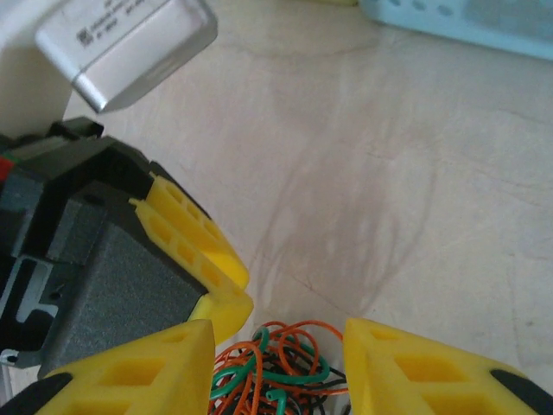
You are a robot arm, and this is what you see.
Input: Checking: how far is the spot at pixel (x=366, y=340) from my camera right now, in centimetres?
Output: 7.5 cm
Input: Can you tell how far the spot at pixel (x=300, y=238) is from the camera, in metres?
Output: 0.194 m
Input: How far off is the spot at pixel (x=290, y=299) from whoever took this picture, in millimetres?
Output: 185 mm
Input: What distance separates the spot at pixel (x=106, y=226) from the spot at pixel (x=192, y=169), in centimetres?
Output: 17.1 cm
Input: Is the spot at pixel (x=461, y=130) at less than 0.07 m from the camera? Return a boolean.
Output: false
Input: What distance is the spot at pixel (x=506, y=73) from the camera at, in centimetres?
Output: 16.3 cm
